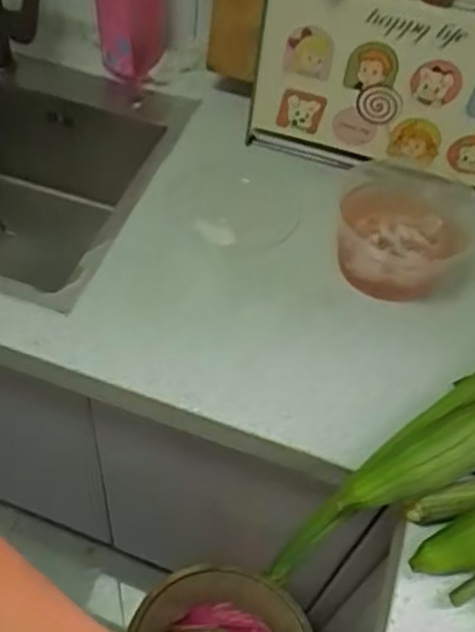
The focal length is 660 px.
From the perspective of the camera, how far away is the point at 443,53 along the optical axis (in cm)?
79.1

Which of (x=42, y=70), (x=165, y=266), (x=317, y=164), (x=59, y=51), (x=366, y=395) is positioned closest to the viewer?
(x=366, y=395)

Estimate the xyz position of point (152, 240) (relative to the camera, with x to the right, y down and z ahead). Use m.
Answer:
(-0.110, -0.094, 0.843)

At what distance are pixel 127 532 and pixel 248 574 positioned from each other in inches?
10.12

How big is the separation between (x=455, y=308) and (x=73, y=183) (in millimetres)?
650

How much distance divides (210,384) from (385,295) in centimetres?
24.7

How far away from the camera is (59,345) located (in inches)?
28.52

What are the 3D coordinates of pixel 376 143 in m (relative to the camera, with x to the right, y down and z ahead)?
(0.174, -0.218, 0.893)

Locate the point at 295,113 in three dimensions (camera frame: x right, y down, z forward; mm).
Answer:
(73, -266, 914)

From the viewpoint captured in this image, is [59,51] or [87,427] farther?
[59,51]

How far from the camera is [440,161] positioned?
0.892 m

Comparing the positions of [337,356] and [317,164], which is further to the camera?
[317,164]

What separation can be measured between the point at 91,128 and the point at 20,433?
1.566 ft

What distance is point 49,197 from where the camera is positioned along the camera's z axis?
116.5 centimetres

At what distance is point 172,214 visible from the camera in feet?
2.879

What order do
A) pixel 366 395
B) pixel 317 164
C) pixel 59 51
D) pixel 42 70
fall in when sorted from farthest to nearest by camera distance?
pixel 59 51
pixel 42 70
pixel 317 164
pixel 366 395

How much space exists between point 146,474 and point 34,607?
2.254ft

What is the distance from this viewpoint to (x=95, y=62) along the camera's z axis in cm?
104.3

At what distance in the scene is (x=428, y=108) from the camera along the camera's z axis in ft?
2.766

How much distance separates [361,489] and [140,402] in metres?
0.252

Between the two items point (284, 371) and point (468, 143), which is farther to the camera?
point (468, 143)

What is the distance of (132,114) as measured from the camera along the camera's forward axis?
99.8 centimetres

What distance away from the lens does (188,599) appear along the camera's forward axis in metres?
1.072
